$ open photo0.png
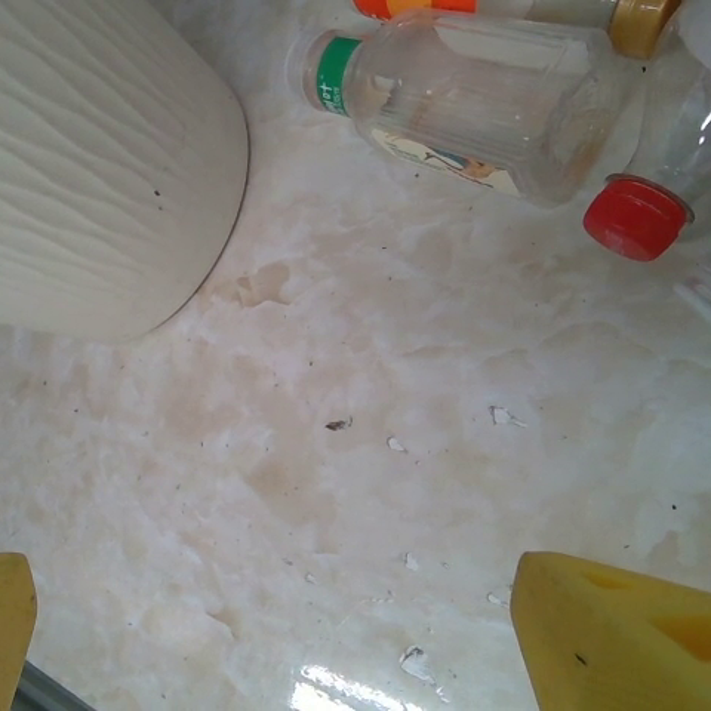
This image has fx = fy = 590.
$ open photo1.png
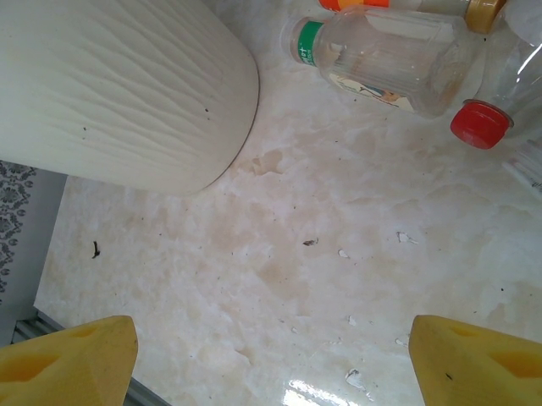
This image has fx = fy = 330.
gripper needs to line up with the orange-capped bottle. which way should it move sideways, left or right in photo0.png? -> right
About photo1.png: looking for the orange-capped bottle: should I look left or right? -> right
